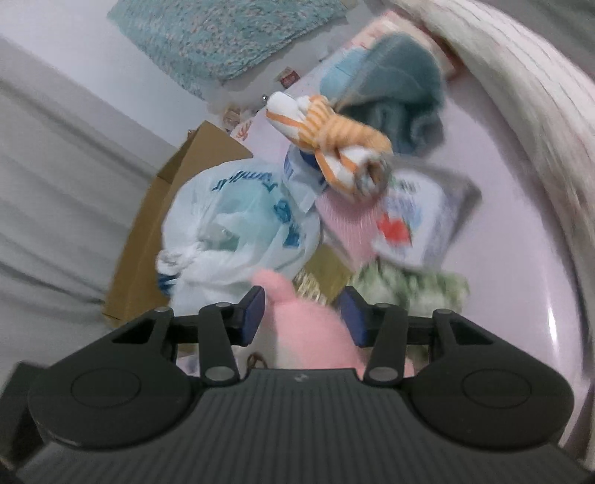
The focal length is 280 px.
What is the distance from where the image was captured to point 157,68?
165.1 cm

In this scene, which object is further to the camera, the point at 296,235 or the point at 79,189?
the point at 79,189

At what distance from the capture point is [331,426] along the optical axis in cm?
4.3

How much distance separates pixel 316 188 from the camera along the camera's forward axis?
0.255 meters

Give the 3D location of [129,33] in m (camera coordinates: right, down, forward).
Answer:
(-1.300, -1.492, 1.371)

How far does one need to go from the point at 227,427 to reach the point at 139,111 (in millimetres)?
1942

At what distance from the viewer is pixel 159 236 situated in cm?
35.7

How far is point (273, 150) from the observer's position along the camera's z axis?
47.9 cm

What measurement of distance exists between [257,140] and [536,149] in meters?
0.528

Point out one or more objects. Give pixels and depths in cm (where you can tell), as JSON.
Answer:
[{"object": "cardboard box", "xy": [149, 223]}, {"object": "white plastic bag", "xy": [237, 223], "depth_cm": 25.5}, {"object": "teal towel", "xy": [405, 93], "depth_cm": 20.4}, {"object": "pink plush limb", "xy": [297, 320]}]

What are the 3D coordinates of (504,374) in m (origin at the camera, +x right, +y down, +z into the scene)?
(0.049, 0.035, 0.049)

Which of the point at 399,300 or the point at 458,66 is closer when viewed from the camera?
the point at 399,300

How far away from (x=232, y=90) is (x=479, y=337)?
219.7 cm

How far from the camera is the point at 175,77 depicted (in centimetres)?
173.7

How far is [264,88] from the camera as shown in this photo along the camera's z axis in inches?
73.70

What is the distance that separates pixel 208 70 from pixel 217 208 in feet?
6.368

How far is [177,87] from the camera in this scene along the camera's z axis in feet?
5.841

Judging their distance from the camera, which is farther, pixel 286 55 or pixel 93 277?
pixel 286 55
